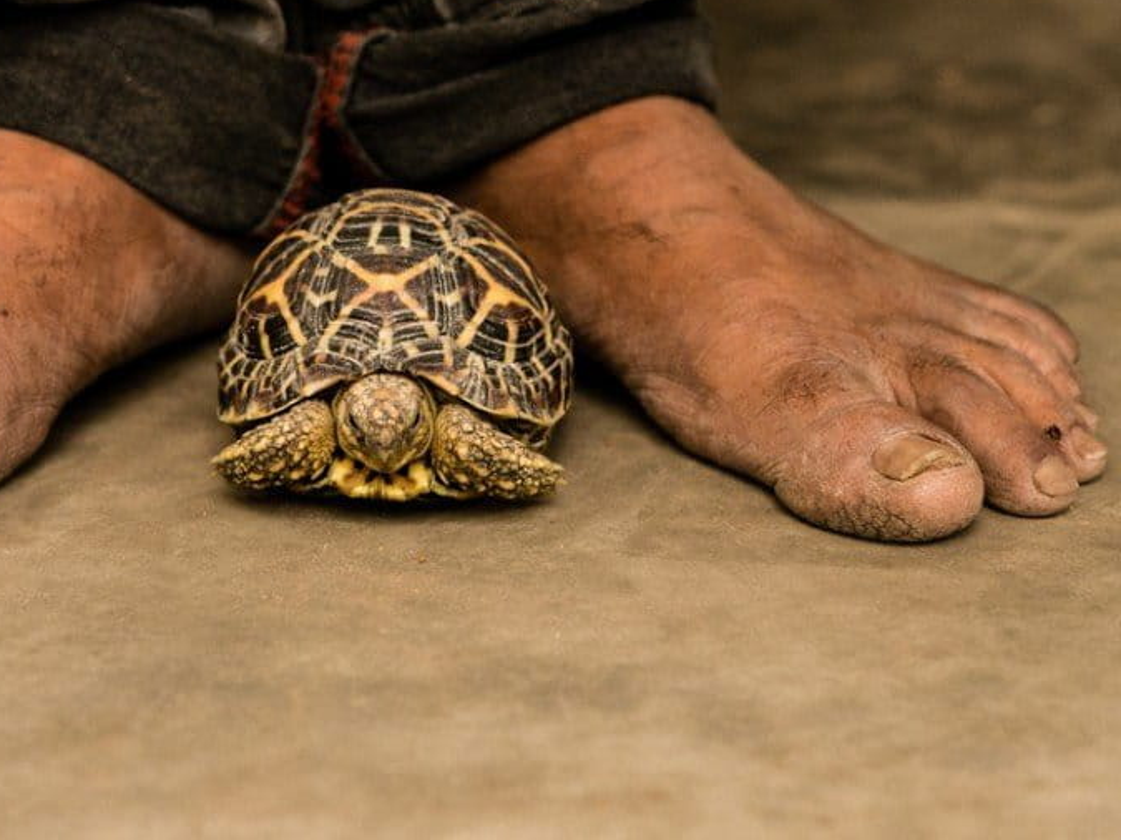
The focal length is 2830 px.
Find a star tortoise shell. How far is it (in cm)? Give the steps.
Location: (399, 312)
Edge pixels: (239, 302), (565, 329)
Span in the image = sqrt((565 - 239)^2 + (329 - 302)^2) = 327 px
Actual span ≈ 13.0 cm
Depth = focal length * actual span / span in the image = 2830 * 13.0 / 327 = 112.5 cm
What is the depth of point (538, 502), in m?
1.12
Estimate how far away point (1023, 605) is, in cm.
102.5
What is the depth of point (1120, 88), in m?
1.58
